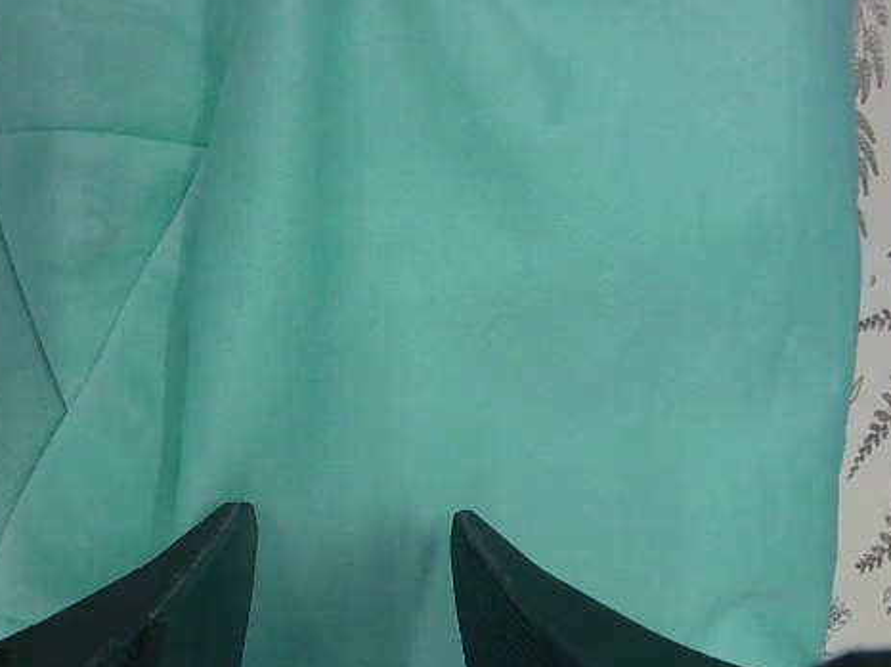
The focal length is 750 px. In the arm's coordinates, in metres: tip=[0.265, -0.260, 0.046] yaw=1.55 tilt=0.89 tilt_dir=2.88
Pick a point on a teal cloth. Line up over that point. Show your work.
Teal cloth: pixel (366, 255)
Going straight down, the gripper lands at: (337, 520)
Error right in the picture ≈ 0.005 m
Error up in the picture ≈ 0.054 m
Picture right, in the arm's axes = (cos(yaw), sin(yaw)) = (cos(1.55), sin(1.55)) = (0.021, 1.000)
Picture up, in the arm's axes = (-sin(yaw), cos(yaw)) = (-1.000, 0.021)
Move = error right · picture right + error up · picture up = 0.005 · (0.021, 1.000) + 0.054 · (-1.000, 0.021) = (-0.054, 0.006) m
New position = tip + move = (0.265, -0.260) + (-0.054, 0.006) = (0.211, -0.254) m
Length of the move = √((-0.054)² + 0.006²) = 0.054 m
Lined up to begin with (within 0.02 m)? 0.054 ≥ 0.02, so no
